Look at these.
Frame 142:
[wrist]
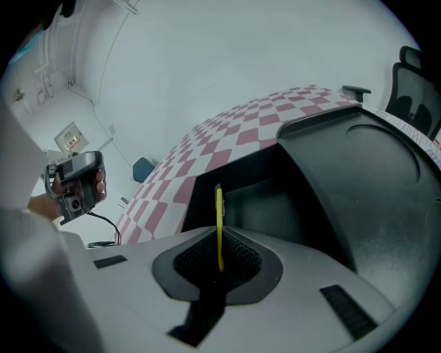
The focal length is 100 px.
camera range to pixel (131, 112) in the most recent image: 98 centimeters.
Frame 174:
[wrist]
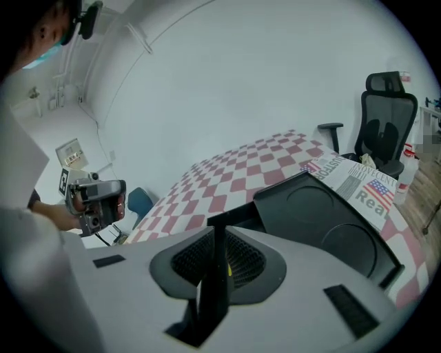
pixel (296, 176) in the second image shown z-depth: 20 centimeters.
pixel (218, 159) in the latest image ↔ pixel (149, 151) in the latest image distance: 96 centimeters.
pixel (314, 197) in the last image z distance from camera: 15 centimeters.
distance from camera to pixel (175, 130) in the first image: 103 centimeters.
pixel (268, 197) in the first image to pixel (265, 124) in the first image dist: 25 centimeters.
